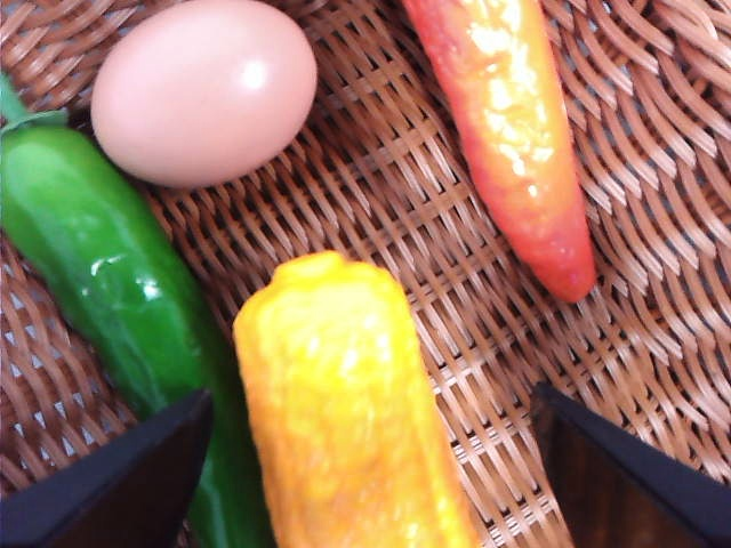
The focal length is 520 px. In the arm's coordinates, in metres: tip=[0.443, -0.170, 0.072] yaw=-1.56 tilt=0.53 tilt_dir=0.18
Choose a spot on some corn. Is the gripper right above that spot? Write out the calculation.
Corn: pixel (348, 404)
Spot straight below the gripper: (378, 399)
Offset right in the picture ≈ -0.004 m
Offset up in the picture ≈ 0.000 m
Picture right, in the arm's axes = (cos(yaw), sin(yaw)) = (cos(-1.56), sin(-1.56)) = (0.011, -1.000)
Picture up, in the arm's axes = (-sin(yaw), cos(yaw)) = (1.000, 0.011)
Move = offset right * picture right + offset up * picture up = -0.004 * (0.011, -1.000) + 0.000 * (1.000, 0.011) = (0.000, 0.004) m
Goal = tip + move = (0.443, -0.170) + (0.000, 0.004) = (0.443, -0.166) m
Length of the move = sqrt(0.000^2 + 0.004^2) = 0.004 m
Lined up (within 0.02 m)? 0.004 < 0.02, so yes
